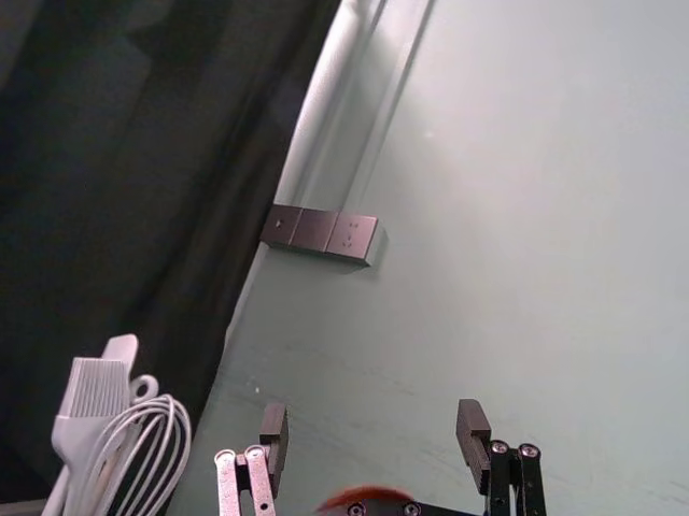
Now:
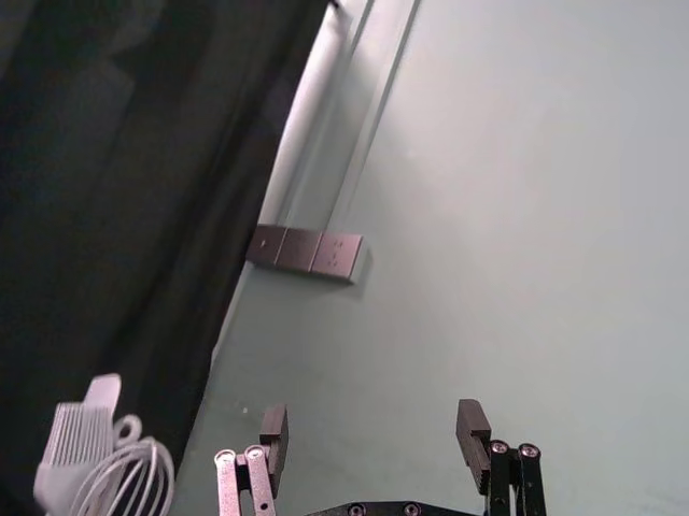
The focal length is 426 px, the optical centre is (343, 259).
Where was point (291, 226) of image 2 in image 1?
[306, 206]
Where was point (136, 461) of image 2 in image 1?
[153, 416]
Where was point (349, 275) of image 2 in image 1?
[364, 257]
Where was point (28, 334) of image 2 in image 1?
[46, 307]
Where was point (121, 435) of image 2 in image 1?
[137, 394]
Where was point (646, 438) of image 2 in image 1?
[667, 425]
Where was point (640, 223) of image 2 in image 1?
[667, 206]
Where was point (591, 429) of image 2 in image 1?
[609, 415]
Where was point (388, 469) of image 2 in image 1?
[399, 450]
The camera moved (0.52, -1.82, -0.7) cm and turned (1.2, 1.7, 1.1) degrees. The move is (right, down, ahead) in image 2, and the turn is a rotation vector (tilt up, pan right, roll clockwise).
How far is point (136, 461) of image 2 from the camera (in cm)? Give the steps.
Same point in image 1: (153, 416)
Lens distortion: small
Corrected for the turn = (153, 416) rotated by (-1.2, -1.7, -1.1) degrees = (139, 432)
Parallax in y = 432 − 461 = -29 px
Pixels from centre = 432 − 259 = 173 px
Depth = (focal length × move down − pixels from centre × move ahead) / parallax = (426 × (-1.82) − 173 × (-0.7)) / (-29) = (-775.32 − (-121.1)) / (-29) = -654.22 / (-29) = 22.6 cm
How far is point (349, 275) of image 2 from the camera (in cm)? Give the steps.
Same point in image 1: (364, 257)
Lens distortion: small
Corrected for the turn = (364, 257) rotated by (-1.2, -1.7, -1.1) degrees = (351, 266)
Parallax in y = 266 − 275 = -9 px, too small to triangulate
Estimated depth ≈ 78.7 cm
